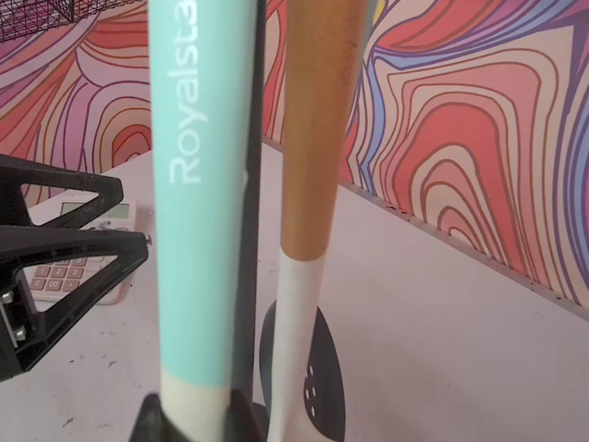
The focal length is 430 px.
Prompt: How far does the skimmer at column 198, row 89 lie from the point of view of this shot (inches)? Number only.
Response: 2.5

Prompt: I want to know how far point column 528, row 285 is from the camera. Measure in inches. Number only.
Response: 23.4

Prompt: Range to point column 510, row 141 (inches)? Number only.
Response: 22.2

Prompt: Distance of point column 472, row 387 from the lens (inches)? Number only.
Response: 18.8

Prompt: From this vantage point, how far off is point column 482, row 206 (inches)? Number only.
Response: 24.3

Prompt: Of point column 169, row 0 and point column 374, row 158, which sits deeper in the scene?
Response: point column 374, row 158

Prompt: Please report the distance between the lens and point column 554, row 77. Measure in inches. Number only.
Response: 20.1

